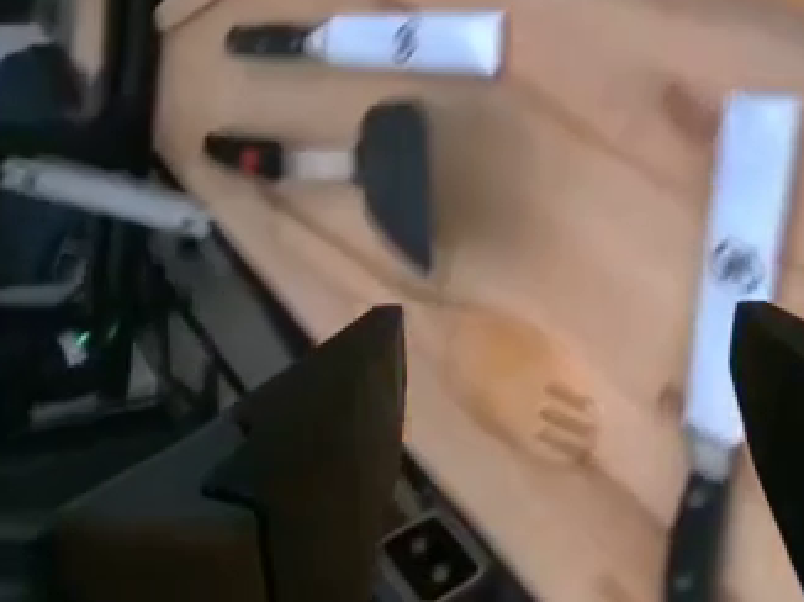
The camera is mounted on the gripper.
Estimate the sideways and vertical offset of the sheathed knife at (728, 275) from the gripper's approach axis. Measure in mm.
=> Right: 67mm and down: 69mm
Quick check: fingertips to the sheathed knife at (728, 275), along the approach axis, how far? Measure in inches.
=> 6in
